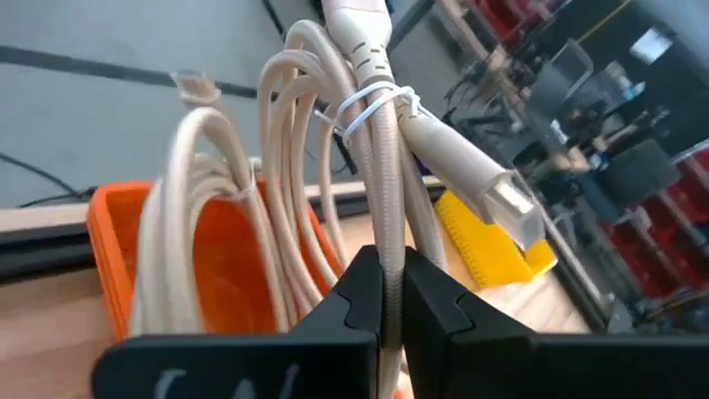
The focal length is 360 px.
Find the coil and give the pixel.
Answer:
(387, 261)

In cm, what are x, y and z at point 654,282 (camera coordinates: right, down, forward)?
(304.9, 81.5, 364.4)

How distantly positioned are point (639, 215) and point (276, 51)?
3777mm

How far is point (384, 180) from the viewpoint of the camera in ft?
0.293

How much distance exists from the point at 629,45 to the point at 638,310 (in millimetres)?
2693

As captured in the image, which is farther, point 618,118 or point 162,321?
point 618,118

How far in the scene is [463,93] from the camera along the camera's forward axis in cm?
234.2

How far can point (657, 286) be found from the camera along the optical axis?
363.8cm

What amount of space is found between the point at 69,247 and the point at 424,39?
14.106 ft

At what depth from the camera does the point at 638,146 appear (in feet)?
11.168

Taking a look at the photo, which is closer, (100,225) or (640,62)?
(100,225)

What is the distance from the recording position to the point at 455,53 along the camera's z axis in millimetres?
3906

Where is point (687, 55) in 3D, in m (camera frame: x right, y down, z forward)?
(3.083, -1.371, 3.322)

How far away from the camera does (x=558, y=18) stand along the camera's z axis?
3.821m

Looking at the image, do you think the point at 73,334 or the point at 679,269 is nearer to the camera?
the point at 73,334

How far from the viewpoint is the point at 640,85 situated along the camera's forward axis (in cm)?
355.7

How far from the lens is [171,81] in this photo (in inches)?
56.32

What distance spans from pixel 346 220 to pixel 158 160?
1095 mm
